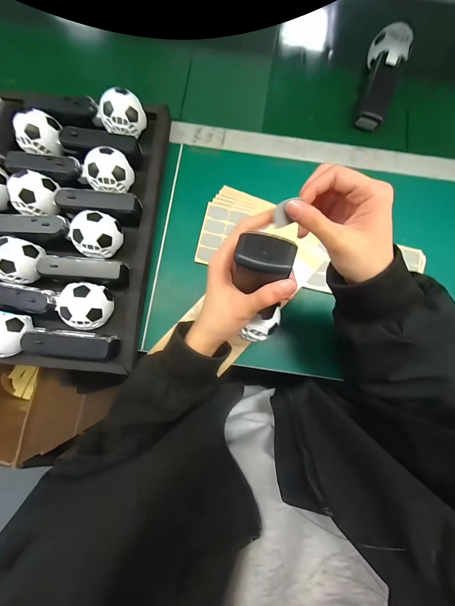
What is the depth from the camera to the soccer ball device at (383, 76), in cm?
41.3
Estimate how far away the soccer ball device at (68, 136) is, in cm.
36.2
